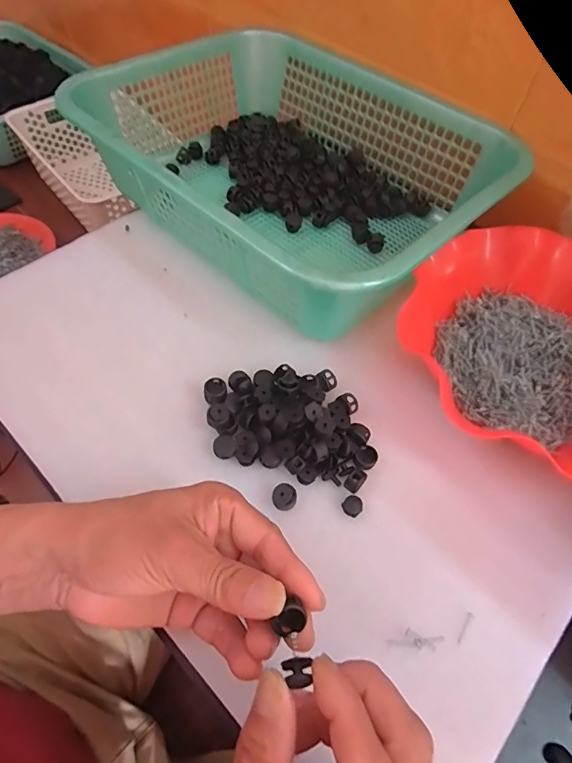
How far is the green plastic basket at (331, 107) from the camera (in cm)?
46.0
